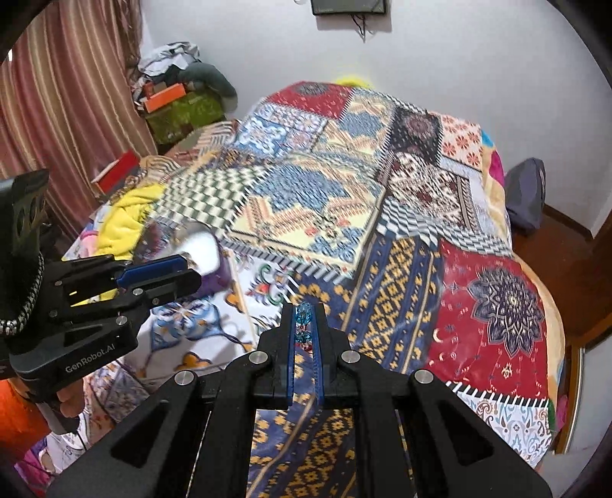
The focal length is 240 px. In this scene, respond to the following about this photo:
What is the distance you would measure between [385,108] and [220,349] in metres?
0.704

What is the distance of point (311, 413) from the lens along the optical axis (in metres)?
0.175

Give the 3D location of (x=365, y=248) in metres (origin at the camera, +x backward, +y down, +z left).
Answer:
(-0.240, -0.005, -0.070)

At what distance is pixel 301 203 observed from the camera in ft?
0.965

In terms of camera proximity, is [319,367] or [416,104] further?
[416,104]

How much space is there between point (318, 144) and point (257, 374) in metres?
0.571

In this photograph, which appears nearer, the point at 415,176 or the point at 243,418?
the point at 243,418

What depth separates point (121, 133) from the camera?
1245 millimetres

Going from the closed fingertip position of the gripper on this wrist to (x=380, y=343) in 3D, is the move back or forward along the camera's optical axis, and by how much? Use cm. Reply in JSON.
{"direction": "forward", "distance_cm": 7.6}

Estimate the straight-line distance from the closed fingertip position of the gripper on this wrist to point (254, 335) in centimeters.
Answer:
11.4

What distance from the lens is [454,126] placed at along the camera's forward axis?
492 mm

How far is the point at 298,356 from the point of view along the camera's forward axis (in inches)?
8.24

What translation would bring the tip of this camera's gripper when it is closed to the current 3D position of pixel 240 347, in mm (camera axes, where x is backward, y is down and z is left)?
(-84, 56, 58)

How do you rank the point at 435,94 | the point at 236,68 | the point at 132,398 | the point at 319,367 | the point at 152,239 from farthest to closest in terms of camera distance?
the point at 236,68 > the point at 435,94 > the point at 152,239 > the point at 132,398 > the point at 319,367

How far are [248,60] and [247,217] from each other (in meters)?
1.538

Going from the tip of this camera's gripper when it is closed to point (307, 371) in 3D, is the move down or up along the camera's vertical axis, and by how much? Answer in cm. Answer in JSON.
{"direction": "down", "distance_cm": 7.3}

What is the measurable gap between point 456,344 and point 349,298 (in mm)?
117

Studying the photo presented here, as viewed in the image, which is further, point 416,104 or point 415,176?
point 416,104

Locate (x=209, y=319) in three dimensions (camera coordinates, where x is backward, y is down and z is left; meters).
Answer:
(-0.233, 0.071, 0.094)

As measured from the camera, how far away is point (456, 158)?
473 millimetres

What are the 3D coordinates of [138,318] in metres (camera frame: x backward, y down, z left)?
(-0.106, 0.036, 0.089)

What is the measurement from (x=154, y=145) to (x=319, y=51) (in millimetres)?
1397

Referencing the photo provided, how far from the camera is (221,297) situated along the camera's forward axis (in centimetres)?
25.3

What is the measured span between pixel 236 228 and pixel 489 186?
610 millimetres

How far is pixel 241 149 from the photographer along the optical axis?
0.536 metres

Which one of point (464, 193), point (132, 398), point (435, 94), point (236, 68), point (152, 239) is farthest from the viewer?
point (236, 68)

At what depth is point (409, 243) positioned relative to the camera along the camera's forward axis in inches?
9.32
